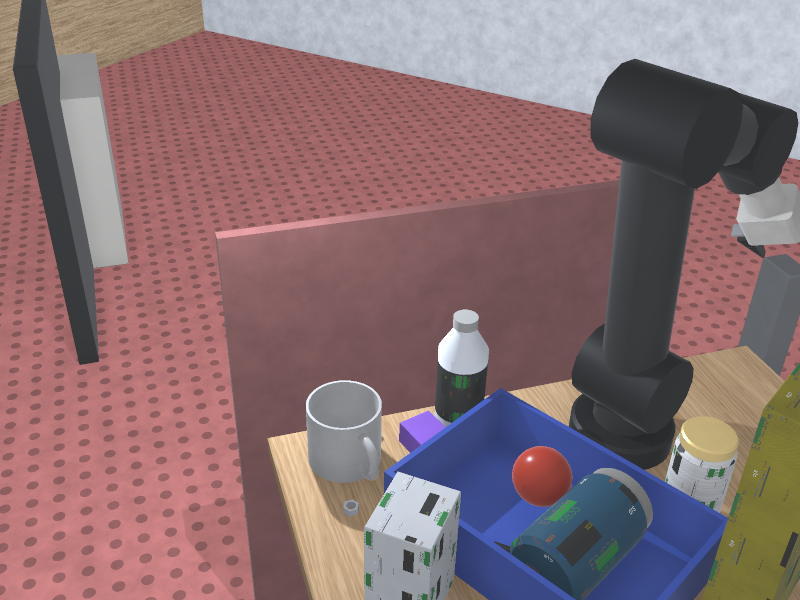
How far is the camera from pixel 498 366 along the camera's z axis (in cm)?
155.5

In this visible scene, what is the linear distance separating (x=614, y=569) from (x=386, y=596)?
253 mm

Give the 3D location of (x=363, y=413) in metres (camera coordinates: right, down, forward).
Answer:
(-0.044, 0.138, 1.077)

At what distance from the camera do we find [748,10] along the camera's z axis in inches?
137.24

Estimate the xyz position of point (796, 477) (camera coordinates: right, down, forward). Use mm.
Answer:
(315, 141, 703)

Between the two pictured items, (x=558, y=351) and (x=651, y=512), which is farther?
(x=558, y=351)

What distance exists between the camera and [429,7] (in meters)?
4.186

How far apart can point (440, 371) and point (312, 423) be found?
173 millimetres

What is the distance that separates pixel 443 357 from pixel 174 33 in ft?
13.761

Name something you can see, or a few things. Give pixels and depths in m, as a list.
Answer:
- bottle [461, 368]: 1.052 m
- jar [704, 460]: 0.912 m

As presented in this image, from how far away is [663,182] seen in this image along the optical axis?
2.789ft

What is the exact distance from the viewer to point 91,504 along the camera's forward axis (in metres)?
1.997

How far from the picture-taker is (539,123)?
3.924m

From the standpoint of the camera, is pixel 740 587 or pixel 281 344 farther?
pixel 281 344

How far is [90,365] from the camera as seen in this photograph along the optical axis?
2418 mm

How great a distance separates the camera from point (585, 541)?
33.83 inches

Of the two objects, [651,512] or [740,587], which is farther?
[651,512]

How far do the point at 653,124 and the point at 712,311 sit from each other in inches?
80.21
